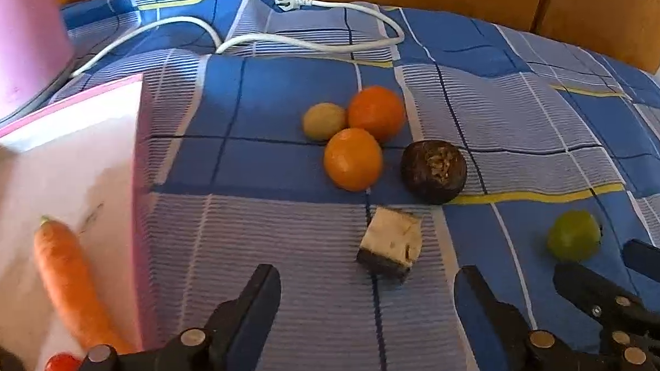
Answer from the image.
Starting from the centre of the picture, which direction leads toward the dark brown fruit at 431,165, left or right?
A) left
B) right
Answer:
B
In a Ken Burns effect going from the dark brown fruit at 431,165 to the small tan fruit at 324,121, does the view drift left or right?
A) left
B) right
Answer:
A
